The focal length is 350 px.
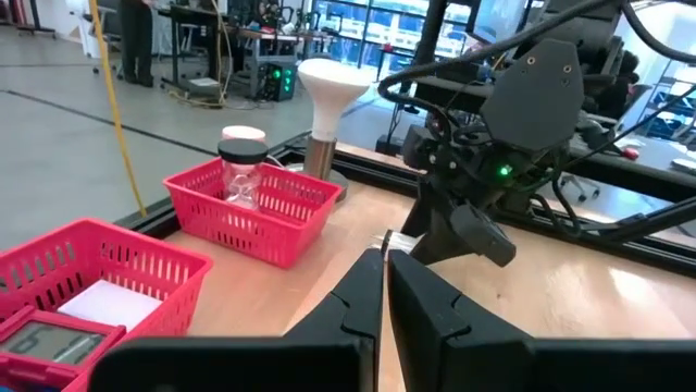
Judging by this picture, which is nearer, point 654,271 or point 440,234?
point 440,234

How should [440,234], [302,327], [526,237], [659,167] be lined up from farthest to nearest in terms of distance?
[659,167], [526,237], [440,234], [302,327]

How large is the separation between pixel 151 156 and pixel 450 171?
8.732ft

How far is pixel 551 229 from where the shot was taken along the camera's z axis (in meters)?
0.506

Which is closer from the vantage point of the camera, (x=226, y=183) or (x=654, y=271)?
(x=226, y=183)

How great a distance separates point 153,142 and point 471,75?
8.559 ft

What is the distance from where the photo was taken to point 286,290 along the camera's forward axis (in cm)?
31.3

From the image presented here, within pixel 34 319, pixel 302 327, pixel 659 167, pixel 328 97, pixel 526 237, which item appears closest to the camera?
pixel 302 327

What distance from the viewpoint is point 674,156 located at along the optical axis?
2.787 feet

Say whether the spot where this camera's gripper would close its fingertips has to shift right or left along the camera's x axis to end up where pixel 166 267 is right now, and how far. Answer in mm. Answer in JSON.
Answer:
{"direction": "left", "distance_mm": 141}

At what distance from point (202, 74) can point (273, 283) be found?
436.6cm

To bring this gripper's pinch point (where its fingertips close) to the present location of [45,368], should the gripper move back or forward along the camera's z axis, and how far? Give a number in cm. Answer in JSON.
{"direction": "forward", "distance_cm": 6.9}

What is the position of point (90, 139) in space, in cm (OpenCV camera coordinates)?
(-189.9, -43.5, 254.5)

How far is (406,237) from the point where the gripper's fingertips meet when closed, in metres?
0.271

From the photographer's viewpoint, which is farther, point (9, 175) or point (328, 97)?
point (9, 175)

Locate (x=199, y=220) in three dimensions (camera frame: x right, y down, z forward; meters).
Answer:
(-0.149, 0.021, 0.345)

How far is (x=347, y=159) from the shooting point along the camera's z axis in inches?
23.88

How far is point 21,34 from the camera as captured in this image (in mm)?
5262

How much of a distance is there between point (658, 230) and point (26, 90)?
4.512m

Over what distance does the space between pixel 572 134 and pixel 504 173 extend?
0.060 meters

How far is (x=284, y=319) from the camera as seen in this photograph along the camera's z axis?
0.281 m

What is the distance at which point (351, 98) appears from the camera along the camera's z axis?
44.3 centimetres

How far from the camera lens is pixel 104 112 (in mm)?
3085

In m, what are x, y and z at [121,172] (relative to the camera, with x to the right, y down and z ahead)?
(-1.431, -0.168, 2.177)

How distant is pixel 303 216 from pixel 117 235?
0.198 m

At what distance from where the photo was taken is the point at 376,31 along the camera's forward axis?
4.068 m

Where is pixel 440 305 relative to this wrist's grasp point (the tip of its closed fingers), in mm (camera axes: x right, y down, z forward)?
(8, 2, -40)
